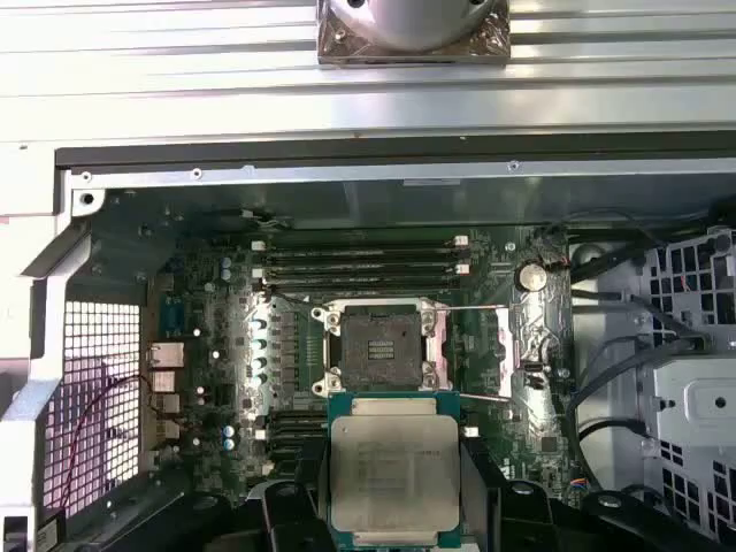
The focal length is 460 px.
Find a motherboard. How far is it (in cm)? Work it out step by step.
Location: (288, 316)
Opposite edges: (151, 365), (571, 360)
Apparent size = sqrt((571 - 151)^2 + (365 - 360)^2) = 420 px
Real size: about 30.0 cm
Distance = focal length * real size / apparent size = 460 * 30.0 / 420 = 32.9 cm
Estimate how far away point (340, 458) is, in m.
0.15
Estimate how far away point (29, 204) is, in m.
0.20
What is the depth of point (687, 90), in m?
0.36
